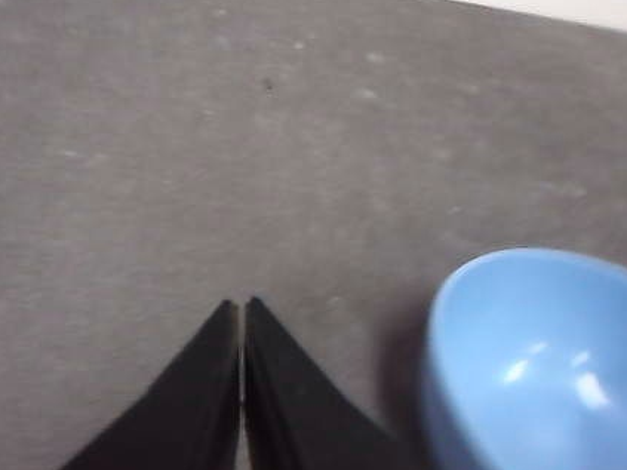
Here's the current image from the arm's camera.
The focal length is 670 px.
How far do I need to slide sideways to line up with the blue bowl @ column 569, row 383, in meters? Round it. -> It comes to 0.13 meters right.
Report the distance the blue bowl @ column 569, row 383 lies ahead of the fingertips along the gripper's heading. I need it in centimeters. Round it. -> 12 centimeters forward.
